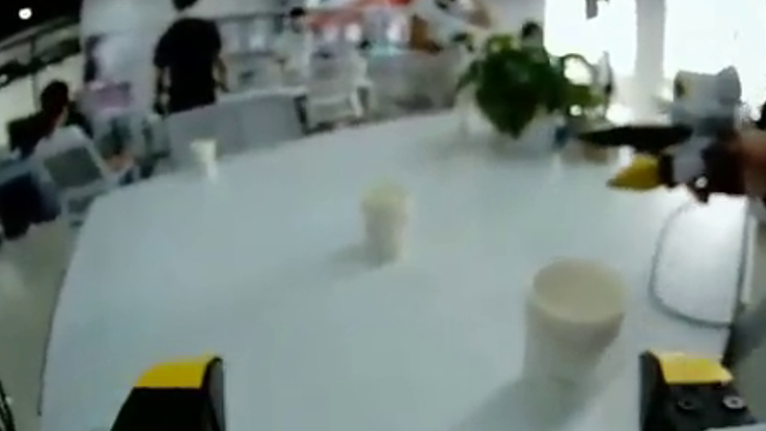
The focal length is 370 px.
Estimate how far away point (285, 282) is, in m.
0.458
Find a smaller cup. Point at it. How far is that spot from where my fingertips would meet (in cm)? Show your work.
Where the fingertips would meet: pixel (412, 346), depth ~ 12.4 cm
Smaller cup: pixel (383, 220), depth ~ 49.0 cm
Forward = object depth - fingertip depth = 49.0 - 12.4 = 36.6 cm
Right of the fingertips ~ -4.6 cm
Down from the fingertips ~ -3.0 cm
Total distance = sqrt(forward**2 + right**2 + down**2) = sqrt(36.6**2 + (-4.6)**2 + (-3.0)**2) = 37.0 cm
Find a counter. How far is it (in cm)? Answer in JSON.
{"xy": [282, 349], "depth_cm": 34.3}
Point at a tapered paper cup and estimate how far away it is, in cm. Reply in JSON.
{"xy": [574, 318], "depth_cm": 22.7}
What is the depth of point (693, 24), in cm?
394.2
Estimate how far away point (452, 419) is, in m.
0.267
